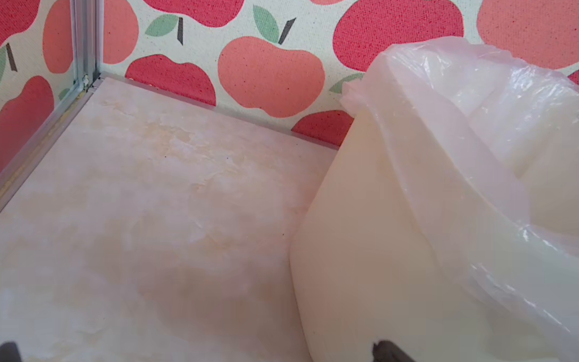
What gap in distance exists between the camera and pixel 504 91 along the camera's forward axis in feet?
1.264

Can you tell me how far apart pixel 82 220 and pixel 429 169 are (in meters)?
0.368

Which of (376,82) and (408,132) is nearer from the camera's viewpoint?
(408,132)

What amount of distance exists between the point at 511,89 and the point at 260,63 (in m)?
0.357

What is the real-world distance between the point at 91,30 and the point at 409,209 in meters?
0.563

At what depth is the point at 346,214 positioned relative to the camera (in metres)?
0.337

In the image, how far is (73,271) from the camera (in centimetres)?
35.4

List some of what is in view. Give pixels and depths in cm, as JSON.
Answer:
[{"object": "bin", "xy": [385, 256], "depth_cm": 29.3}]

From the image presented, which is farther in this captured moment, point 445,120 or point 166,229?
point 166,229

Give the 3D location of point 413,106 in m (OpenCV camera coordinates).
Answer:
(0.079, -0.048, 0.267)

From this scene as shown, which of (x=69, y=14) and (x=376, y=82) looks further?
(x=69, y=14)

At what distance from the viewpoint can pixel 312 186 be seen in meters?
0.587

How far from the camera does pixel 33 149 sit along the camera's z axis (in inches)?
17.03

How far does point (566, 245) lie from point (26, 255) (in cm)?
44.0

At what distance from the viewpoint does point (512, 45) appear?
0.616 metres

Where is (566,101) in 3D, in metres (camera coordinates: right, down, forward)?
(0.237, -0.070, 0.389)

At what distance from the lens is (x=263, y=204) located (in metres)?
0.524

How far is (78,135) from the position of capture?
1.548ft
